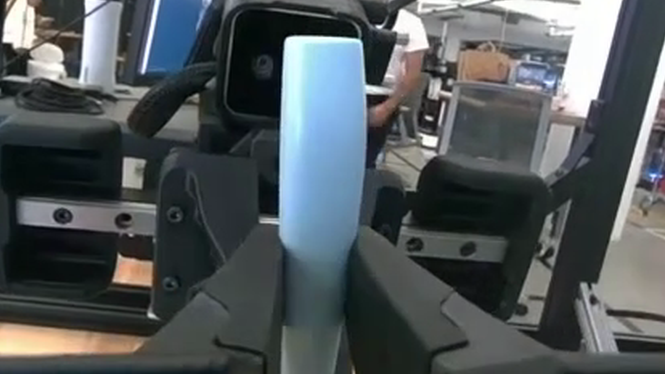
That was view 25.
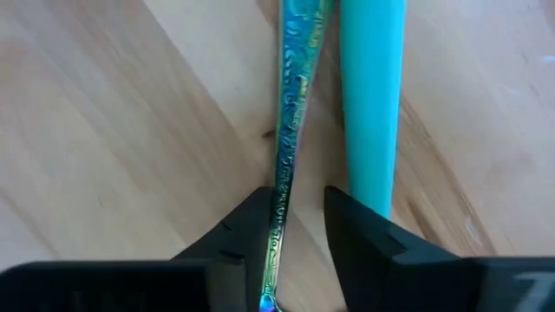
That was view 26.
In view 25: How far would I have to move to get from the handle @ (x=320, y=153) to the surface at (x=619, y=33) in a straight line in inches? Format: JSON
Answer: {"estimate_in": 21.5}
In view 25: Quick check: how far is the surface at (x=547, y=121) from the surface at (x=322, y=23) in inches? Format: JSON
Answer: {"estimate_in": 109.9}
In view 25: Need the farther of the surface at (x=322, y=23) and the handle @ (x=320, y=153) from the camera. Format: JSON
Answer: {"estimate": "surface at (x=322, y=23)"}
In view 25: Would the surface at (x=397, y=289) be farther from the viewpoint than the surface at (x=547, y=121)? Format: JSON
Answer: {"estimate": false}
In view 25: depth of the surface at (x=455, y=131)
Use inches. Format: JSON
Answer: {"estimate_in": 111.9}
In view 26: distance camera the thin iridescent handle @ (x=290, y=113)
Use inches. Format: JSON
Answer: {"estimate_in": 3.7}
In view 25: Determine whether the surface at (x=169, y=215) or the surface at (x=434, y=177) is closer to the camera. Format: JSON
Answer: {"estimate": "surface at (x=169, y=215)"}
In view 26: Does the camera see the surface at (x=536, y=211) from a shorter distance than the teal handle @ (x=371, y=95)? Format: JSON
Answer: {"estimate": false}
